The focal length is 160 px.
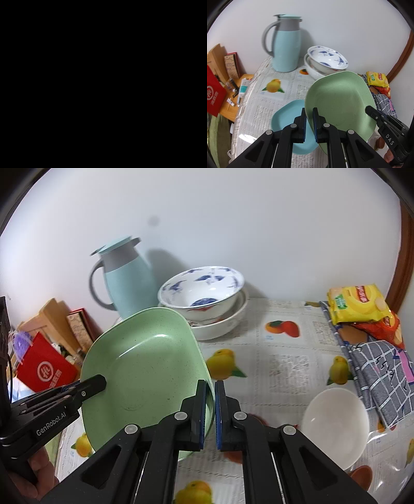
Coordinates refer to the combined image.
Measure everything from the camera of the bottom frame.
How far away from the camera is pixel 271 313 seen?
372 millimetres

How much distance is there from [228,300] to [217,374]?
0.13 m

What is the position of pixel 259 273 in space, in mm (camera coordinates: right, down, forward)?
(129, -187, 375)

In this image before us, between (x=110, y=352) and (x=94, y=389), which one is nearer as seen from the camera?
(x=94, y=389)

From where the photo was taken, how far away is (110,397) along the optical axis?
0.14m

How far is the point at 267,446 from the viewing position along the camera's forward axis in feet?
0.18

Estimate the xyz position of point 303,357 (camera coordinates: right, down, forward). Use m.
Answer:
(0.183, 0.026, 0.276)

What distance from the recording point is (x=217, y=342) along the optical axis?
0.33 meters

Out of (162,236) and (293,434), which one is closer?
(293,434)

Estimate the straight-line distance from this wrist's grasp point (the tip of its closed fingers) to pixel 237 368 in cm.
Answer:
16.2

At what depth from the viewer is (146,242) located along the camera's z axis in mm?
341

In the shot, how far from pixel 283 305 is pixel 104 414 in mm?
441

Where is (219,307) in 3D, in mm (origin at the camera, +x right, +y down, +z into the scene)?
(16, -64, 278)

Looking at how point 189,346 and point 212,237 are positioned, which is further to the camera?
point 212,237

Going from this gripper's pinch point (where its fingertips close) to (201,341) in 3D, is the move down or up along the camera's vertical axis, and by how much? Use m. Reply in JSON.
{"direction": "up", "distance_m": 0.041}

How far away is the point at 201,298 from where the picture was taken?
1.269 feet

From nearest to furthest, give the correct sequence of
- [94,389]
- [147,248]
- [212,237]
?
[94,389], [212,237], [147,248]

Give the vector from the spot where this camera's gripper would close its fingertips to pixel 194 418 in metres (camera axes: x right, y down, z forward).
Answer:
(-0.009, 0.002, -0.053)

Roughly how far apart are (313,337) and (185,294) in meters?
0.32

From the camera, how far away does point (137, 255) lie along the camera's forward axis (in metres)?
0.29

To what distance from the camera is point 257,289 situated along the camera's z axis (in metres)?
0.41

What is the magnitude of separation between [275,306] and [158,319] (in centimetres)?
33.3

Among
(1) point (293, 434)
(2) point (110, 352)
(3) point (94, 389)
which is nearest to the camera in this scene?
(1) point (293, 434)

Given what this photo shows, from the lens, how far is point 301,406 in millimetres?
217

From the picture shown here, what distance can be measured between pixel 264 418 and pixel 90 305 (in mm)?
732

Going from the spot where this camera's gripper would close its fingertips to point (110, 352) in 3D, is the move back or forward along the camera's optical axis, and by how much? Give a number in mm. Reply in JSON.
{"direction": "forward", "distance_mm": 26}

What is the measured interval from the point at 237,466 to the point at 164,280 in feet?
1.55
